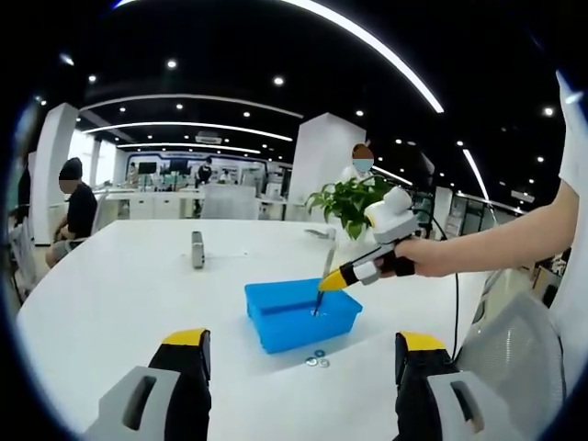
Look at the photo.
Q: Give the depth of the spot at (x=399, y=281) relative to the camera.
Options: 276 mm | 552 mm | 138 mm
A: 552 mm
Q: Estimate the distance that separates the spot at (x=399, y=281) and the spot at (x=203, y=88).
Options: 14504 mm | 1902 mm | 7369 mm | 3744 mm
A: 3744 mm
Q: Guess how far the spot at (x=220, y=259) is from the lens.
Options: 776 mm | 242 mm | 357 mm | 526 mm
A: 526 mm
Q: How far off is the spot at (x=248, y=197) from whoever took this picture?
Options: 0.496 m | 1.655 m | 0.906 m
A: 1.655 m
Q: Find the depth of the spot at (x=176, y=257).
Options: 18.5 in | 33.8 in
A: 18.5 in
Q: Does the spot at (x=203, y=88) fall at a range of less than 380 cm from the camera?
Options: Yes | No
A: Yes
